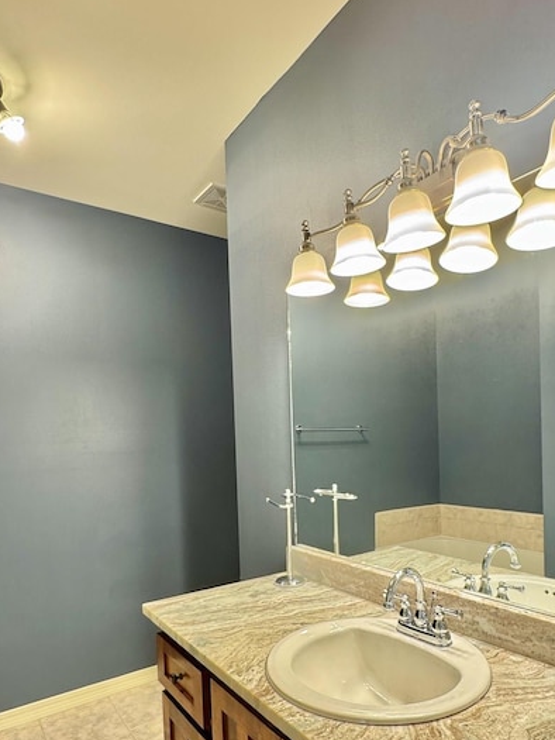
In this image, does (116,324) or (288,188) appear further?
(116,324)

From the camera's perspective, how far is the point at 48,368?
2.60 m

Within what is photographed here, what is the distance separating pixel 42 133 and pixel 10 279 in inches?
28.3

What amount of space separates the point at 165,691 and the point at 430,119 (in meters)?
1.69

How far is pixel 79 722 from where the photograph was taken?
2141 mm

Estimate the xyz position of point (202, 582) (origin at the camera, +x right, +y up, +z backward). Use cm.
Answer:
(-47, -134, -281)

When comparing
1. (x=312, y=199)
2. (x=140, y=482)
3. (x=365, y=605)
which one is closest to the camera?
(x=365, y=605)

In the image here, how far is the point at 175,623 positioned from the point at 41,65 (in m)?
1.91

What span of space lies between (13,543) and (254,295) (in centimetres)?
170

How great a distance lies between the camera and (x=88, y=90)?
6.67 ft

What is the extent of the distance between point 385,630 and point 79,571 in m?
2.00

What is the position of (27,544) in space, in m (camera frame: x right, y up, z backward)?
(-1.26, -0.90, -2.37)

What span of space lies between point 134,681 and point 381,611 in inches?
78.9

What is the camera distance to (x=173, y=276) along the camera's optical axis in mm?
3050

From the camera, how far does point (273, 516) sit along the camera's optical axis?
191 centimetres

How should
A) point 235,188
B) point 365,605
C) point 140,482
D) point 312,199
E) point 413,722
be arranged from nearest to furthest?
1. point 413,722
2. point 365,605
3. point 312,199
4. point 235,188
5. point 140,482

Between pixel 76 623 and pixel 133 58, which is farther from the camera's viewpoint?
pixel 76 623

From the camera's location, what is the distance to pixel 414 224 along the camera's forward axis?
4.13 feet

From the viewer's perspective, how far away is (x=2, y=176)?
2.58 meters

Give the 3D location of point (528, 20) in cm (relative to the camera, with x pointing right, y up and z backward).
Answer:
(56, 74, -118)

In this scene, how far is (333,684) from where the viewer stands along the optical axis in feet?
3.27

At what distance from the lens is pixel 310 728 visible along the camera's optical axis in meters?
0.68

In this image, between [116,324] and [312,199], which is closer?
[312,199]
